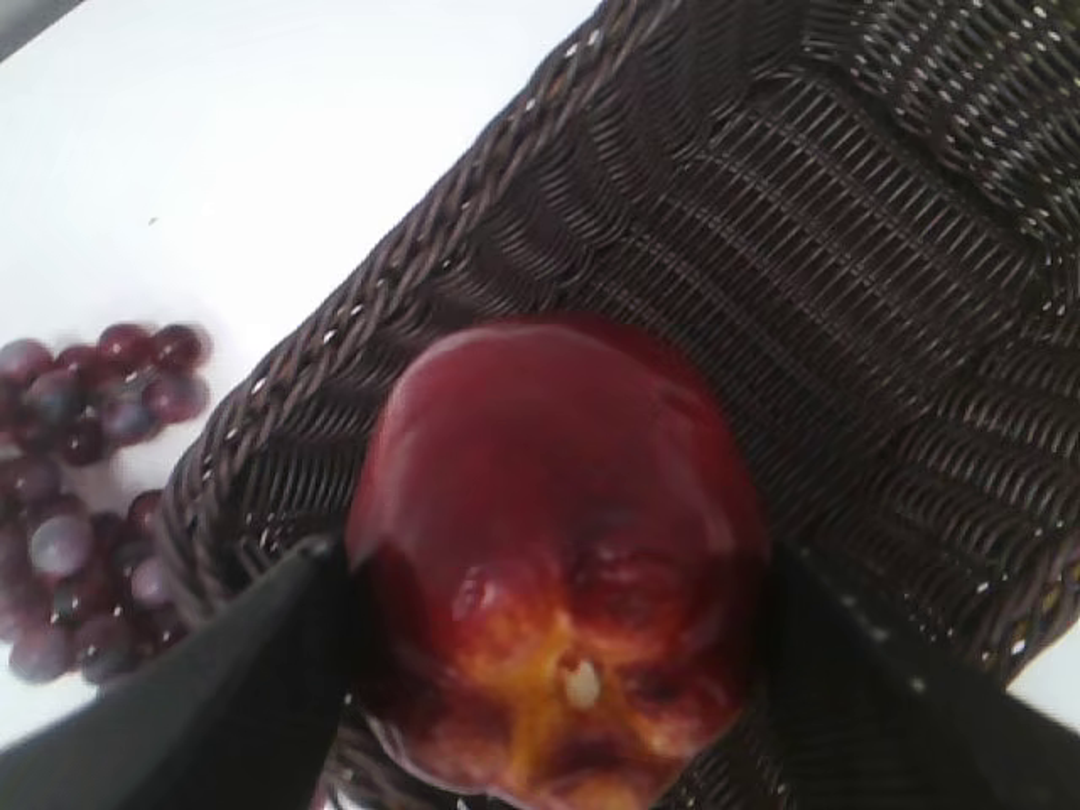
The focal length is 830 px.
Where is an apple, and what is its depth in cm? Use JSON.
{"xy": [557, 559], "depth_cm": 9.9}
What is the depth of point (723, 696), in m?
0.105
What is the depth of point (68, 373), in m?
0.303
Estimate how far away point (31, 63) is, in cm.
31.8
